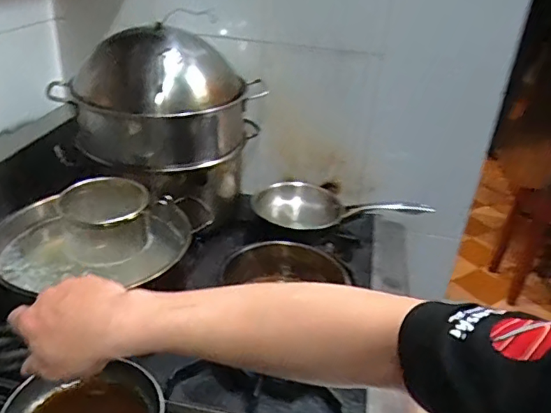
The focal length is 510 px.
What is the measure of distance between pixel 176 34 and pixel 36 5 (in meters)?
0.379

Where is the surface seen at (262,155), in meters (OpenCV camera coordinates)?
(-0.031, -0.122, 1.209)

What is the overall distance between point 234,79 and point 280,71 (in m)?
0.161

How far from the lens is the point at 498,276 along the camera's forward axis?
2649mm

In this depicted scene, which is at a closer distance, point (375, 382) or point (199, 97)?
point (375, 382)

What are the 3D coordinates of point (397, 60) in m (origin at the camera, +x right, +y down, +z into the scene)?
(0.236, -0.281, 0.979)

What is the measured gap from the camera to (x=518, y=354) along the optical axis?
0.983ft

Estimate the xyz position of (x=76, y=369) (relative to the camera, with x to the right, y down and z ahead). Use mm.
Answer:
(-160, 132, 409)

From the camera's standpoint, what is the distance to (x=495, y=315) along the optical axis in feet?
1.123

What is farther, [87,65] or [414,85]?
[414,85]

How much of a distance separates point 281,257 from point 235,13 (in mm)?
619

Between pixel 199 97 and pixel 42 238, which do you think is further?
pixel 199 97

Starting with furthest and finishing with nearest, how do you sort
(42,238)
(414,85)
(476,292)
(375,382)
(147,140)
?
1. (476,292)
2. (414,85)
3. (147,140)
4. (42,238)
5. (375,382)

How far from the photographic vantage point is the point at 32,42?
3.580ft

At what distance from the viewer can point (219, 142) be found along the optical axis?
3.361 feet

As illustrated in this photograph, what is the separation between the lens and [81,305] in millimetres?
419

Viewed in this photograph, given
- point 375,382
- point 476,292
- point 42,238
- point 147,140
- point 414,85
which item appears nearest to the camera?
point 375,382

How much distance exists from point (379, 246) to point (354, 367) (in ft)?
2.373

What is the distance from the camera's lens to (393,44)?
913mm

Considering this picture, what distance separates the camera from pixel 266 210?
113.4 cm

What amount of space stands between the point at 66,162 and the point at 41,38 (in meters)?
0.345

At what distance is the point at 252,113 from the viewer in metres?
1.135

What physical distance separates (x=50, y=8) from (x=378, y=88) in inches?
29.43
